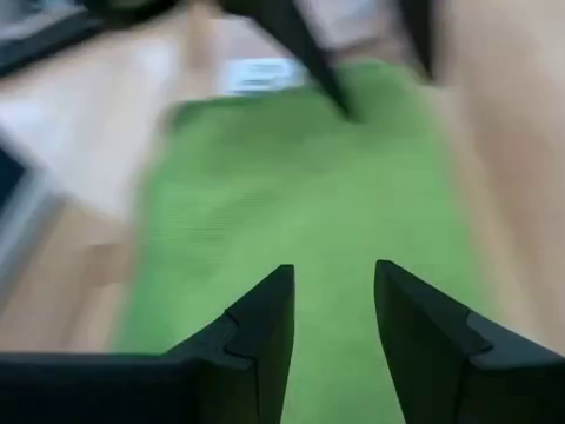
Looking through the camera, point 240,339 is about 6 centimeters away.
The distance from point 349,355 to point 401,119 is 13 centimeters.
Taking depth into account, point 240,339 and point 476,209 are 14 centimeters apart.
The scene depth at point 333,205 is 20 centimeters.
Relative to the camera, point 98,112 sits at a depth of 38 centimeters.
The 3D distance between point 333,205 and point 98,112 comes to 29 centimeters.
From where the picture was taken, point 476,209 is about 16 centimeters away.
The distance between the camera and point 401,119 comes out to 21 centimeters.
